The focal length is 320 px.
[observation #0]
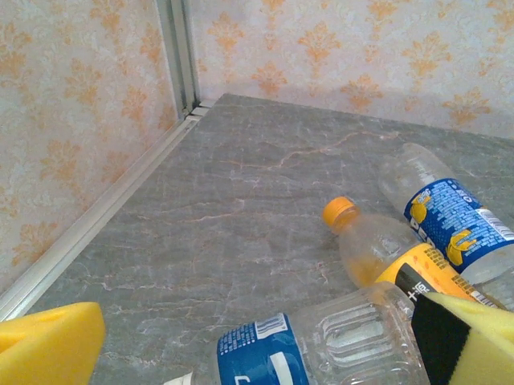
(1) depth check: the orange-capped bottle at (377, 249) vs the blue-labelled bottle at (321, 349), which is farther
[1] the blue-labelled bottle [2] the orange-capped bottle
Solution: 2
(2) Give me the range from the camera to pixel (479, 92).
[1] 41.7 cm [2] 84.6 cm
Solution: 1
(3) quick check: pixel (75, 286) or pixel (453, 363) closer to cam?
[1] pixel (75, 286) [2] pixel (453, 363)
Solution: 2
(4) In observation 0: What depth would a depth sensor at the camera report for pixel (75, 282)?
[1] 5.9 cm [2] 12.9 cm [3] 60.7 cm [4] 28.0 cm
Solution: 4
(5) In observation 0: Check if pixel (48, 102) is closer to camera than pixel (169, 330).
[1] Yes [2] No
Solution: 2
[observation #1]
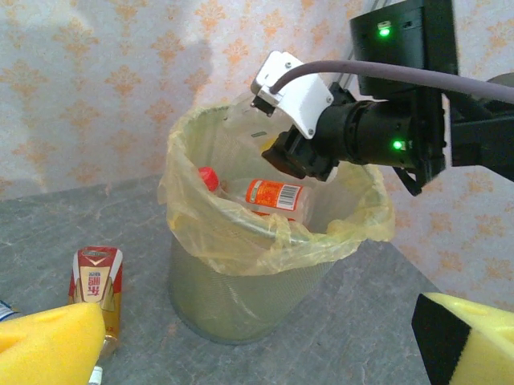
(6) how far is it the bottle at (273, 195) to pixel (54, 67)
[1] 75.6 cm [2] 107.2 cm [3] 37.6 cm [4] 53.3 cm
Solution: 3
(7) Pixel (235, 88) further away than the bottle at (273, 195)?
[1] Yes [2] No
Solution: 1
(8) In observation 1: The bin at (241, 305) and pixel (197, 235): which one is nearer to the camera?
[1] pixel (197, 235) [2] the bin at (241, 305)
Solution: 1
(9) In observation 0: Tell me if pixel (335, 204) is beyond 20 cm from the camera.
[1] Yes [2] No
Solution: 1
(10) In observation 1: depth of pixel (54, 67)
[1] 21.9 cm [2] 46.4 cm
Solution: 2
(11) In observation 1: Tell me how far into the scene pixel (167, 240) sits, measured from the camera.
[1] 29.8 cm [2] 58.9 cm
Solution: 2
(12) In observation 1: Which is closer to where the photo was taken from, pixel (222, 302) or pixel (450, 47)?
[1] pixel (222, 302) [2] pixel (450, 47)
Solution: 2
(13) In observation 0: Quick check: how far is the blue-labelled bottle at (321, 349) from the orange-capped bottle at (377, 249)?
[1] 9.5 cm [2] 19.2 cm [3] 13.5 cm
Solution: 1
